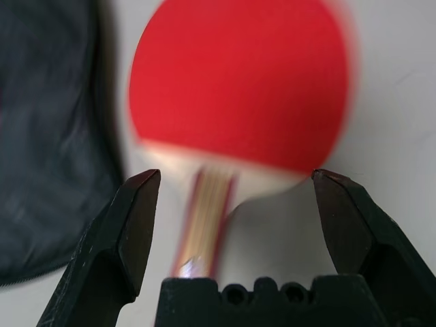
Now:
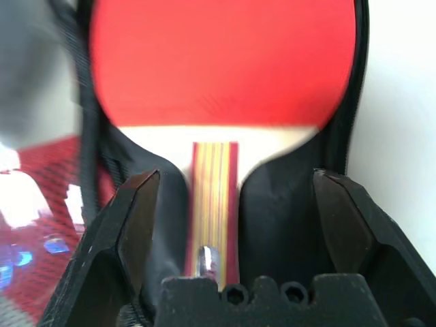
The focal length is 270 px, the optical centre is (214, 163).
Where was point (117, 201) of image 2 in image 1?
on the gripper
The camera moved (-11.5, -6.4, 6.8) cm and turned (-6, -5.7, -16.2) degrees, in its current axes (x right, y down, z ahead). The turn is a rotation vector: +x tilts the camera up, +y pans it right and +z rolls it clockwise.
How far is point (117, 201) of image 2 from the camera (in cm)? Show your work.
Same point in image 1: it moves with the camera, so can't triangulate
Depth by eye ~ 9.3 cm
